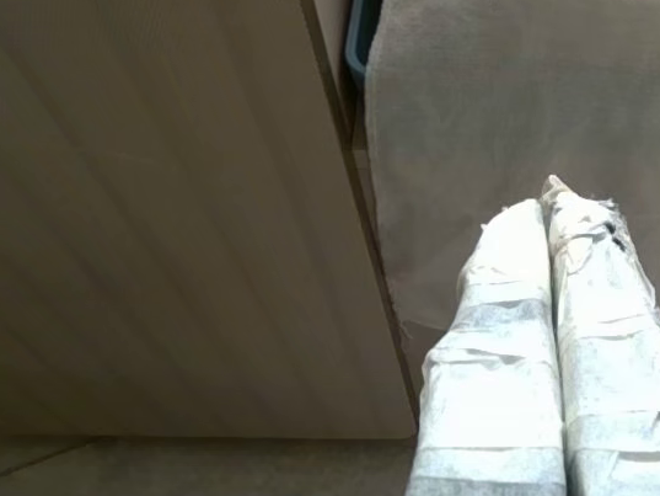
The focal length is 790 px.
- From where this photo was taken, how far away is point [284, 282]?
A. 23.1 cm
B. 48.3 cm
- B.
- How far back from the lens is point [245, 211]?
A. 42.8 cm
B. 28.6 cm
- A.
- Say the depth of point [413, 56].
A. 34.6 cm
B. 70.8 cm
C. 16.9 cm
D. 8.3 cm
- A.
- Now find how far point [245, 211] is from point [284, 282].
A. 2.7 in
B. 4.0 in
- A.
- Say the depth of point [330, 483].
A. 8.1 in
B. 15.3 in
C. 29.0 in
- C.
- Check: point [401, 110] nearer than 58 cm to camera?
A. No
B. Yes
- B.
